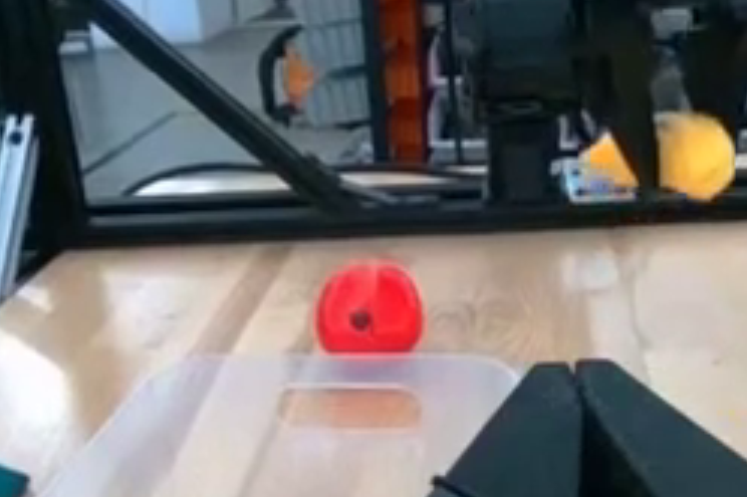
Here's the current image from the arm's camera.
<question>Would you mind estimating how wide the red fruit is?</question>
<answer>0.055 metres</answer>
